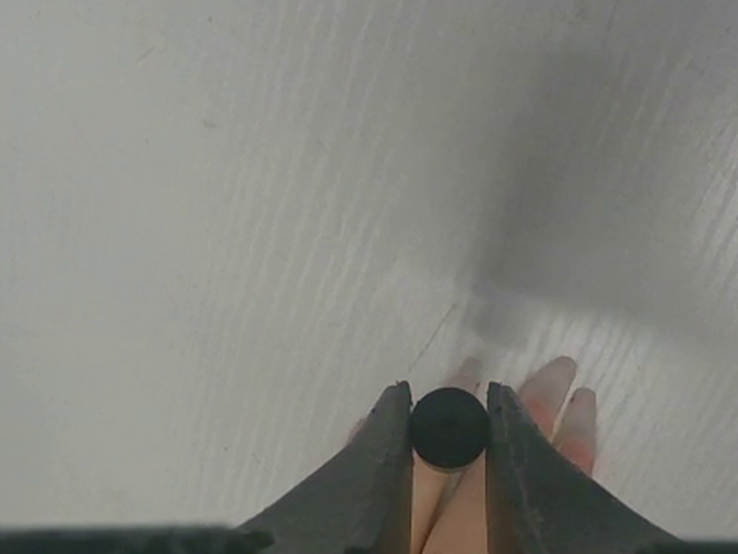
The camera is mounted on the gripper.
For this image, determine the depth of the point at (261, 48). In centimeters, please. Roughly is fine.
18
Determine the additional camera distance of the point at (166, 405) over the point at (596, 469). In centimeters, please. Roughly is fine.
4
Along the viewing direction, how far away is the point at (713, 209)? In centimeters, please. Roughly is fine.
15
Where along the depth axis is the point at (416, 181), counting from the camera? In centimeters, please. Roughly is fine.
17
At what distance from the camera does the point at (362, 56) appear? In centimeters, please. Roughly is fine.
17
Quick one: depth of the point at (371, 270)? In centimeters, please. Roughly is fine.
18
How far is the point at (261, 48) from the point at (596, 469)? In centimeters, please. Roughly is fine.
13
